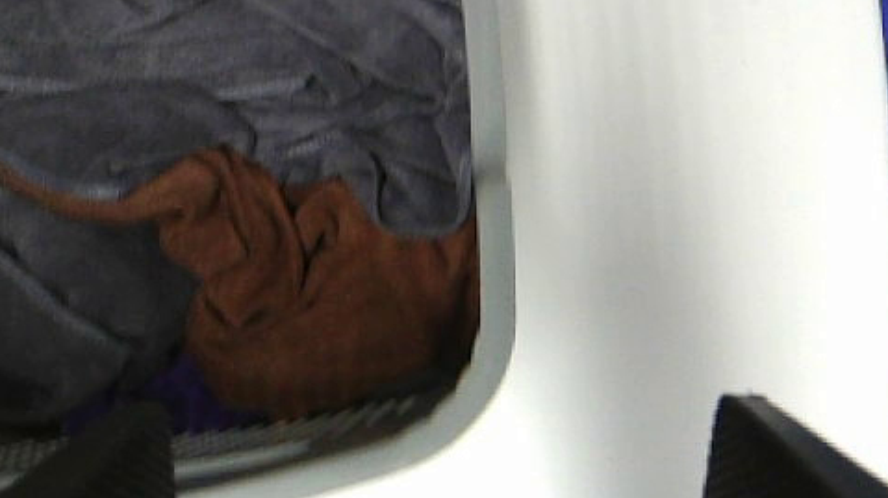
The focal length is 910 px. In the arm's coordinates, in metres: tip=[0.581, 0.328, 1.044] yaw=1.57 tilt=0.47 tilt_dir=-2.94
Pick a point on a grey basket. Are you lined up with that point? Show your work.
Grey basket: pixel (488, 286)
Spot straight below the gripper: (473, 390)
Offset right in the image ≈ 0.003 m
Offset up in the image ≈ 0.028 m
Image right, in the arm's axes = (cos(yaw), sin(yaw)) = (cos(1.57), sin(1.57)) = (0.001, 1.000)
Image up, in the arm's axes = (-sin(yaw), cos(yaw)) = (-1.000, 0.001)
Move = offset right × image right + offset up × image up = 0.003 × (0.001, 1.000) + 0.028 × (-1.000, 0.001) = (-0.028, 0.003) m
New position = tip + move = (0.581, 0.328) + (-0.028, 0.003) = (0.553, 0.331) m
Length of the move = √((-0.028)² + 0.003²) = 0.028 m
Lined up (within 0.02 m)? 0.028 ≥ 0.02, so no
